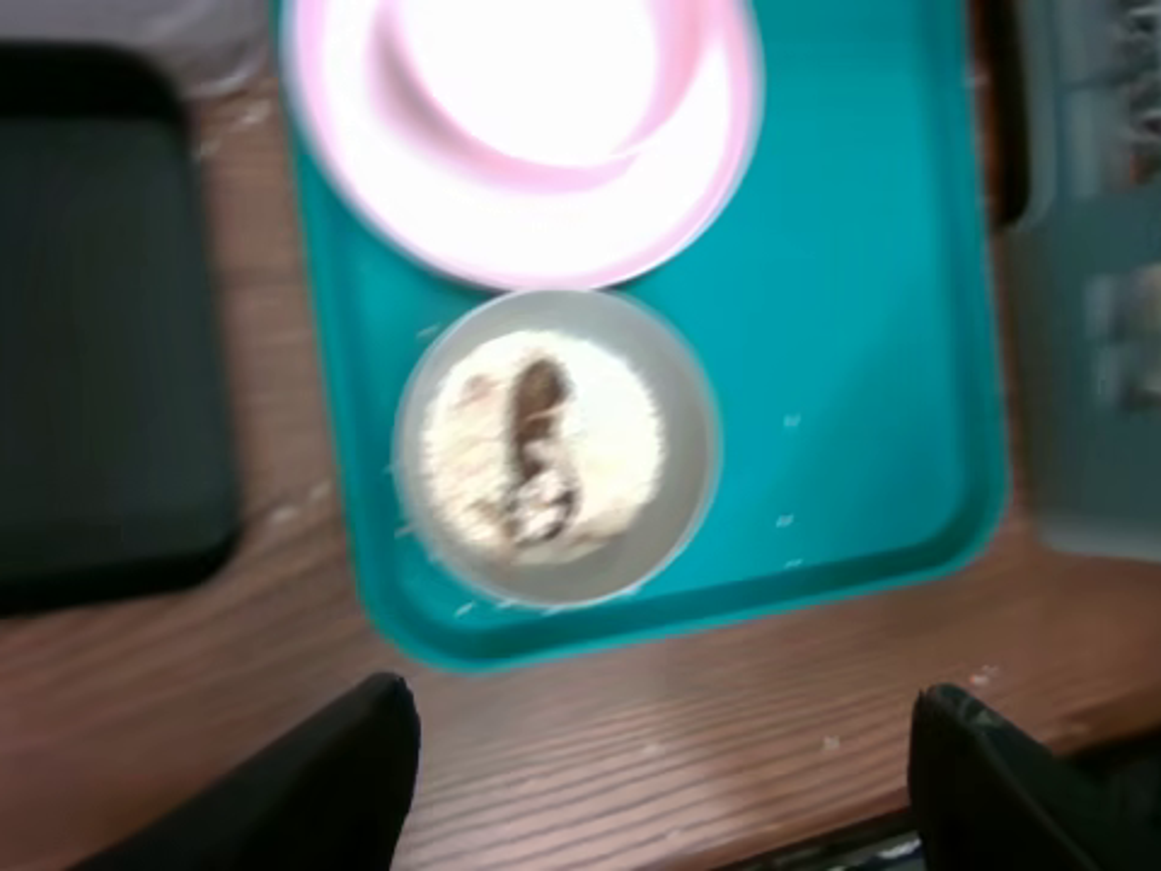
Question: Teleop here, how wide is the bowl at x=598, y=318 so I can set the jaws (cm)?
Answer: 12.3 cm

